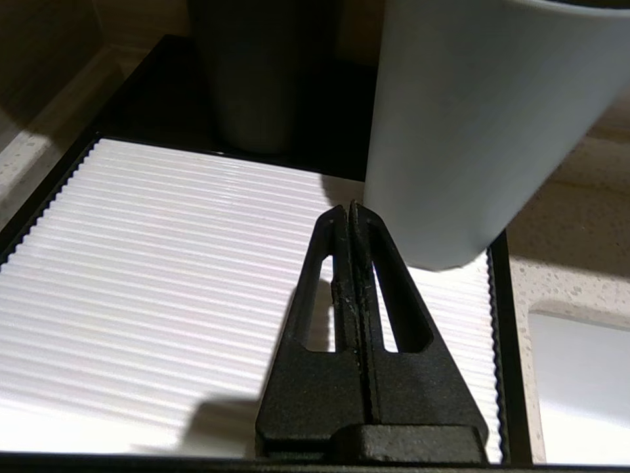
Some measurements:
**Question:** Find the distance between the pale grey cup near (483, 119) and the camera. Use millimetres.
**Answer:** 115

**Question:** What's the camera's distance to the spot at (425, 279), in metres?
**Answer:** 0.180

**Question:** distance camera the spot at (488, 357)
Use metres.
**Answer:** 0.161

